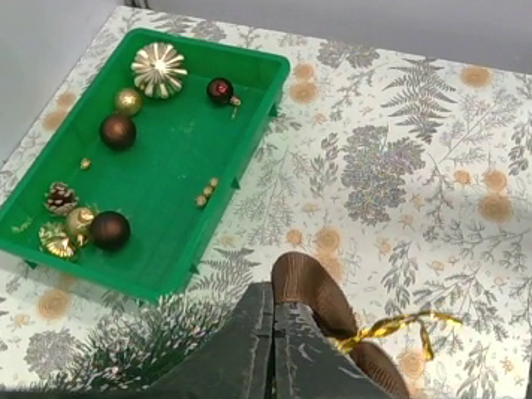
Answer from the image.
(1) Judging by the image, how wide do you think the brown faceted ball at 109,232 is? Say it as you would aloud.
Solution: Four centimetres
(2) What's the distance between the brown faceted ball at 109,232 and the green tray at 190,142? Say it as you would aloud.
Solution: Eighteen centimetres
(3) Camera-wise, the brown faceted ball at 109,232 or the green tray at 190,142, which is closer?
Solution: The brown faceted ball
